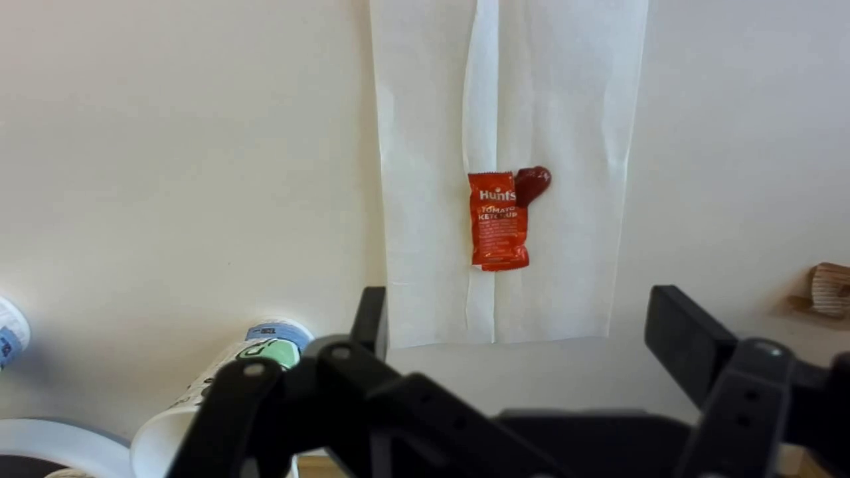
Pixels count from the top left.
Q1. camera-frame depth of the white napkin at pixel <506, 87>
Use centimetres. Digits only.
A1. 28.9

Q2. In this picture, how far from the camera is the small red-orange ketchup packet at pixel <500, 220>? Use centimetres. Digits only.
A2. 31.8

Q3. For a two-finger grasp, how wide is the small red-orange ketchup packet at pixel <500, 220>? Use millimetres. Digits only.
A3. 36

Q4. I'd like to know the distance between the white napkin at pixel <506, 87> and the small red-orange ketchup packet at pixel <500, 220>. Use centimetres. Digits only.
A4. 8.3

